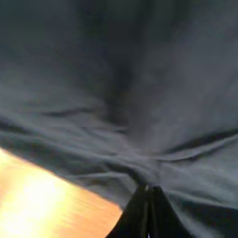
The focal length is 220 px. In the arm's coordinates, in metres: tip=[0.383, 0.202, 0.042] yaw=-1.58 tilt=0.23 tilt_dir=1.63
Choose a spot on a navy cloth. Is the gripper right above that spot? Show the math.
Navy cloth: at (203, 99)
Going straight down, the gripper lands at: (167, 135)
Error right in the image ~ 0.021 m
Error up in the image ~ 0.027 m
Image right, in the arm's axes = (cos(yaw), sin(yaw)) = (cos(-1.58), sin(-1.58)) = (-0.009, -1.000)
Image up, in the arm's axes = (-sin(yaw), cos(yaw)) = (1.000, -0.009)
Move = error right * image right + error up * image up = 0.021 * (-0.009, -1.000) + 0.027 * (1.000, -0.009) = (0.027, -0.021) m
New position = tip + move = (0.383, 0.202) + (0.027, -0.021) = (0.410, 0.181) m
Length of the move = sqrt(0.027**2 + (-0.021)**2) = 0.034 m
Lined up (within 0.02 m)? 0.034 >= 0.02, so no
